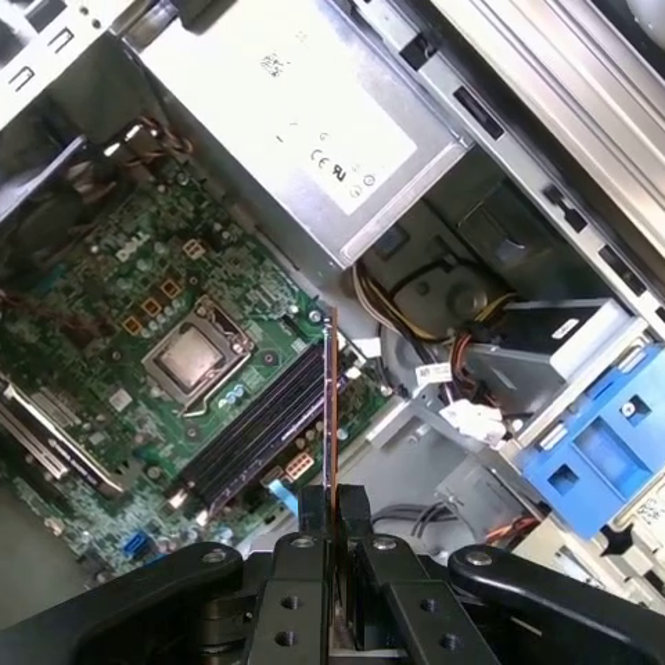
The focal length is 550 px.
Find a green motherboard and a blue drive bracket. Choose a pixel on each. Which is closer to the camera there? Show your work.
Green motherboard: at (168, 319), depth ≈ 38.0 cm
Blue drive bracket: at (642, 412), depth ≈ 23.8 cm
Comparison: 23.8 < 38.0
Closer: blue drive bracket
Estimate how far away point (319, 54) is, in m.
0.235
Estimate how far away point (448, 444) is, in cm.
40.7
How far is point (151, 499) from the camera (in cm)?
38.6
